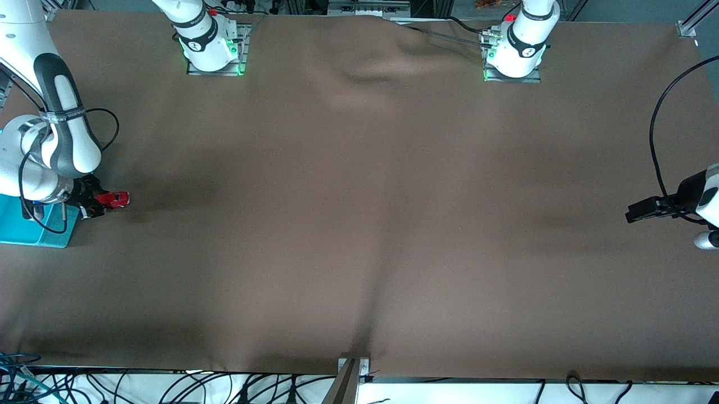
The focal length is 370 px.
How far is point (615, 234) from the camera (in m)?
1.074
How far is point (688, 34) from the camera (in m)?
1.323
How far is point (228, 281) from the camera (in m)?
1.031
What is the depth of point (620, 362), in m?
0.967
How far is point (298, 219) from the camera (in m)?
1.088
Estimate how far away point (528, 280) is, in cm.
103.2
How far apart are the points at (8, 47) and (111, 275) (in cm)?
62.6
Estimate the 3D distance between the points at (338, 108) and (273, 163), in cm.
28.2
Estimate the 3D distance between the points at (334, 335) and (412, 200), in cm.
44.7
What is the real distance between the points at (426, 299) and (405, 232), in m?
0.199
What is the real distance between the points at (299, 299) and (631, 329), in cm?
90.6
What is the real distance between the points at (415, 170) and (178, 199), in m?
0.729
